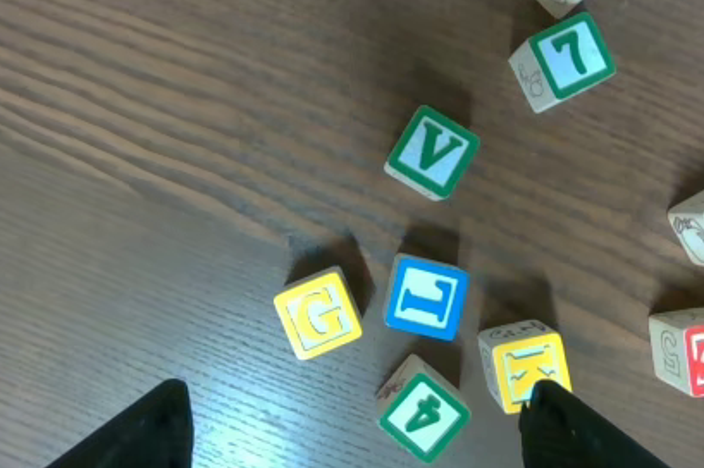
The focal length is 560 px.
Query: Scanning the image from right to left, is the blue block near <427, 291> passed before the yellow block near <317, 310>?
Result: Yes
Query: After rotating the frame by 180°, which direction from the yellow block near <317, 310>, left or right, would you look to find the blue block near <427, 291>?
Result: Left
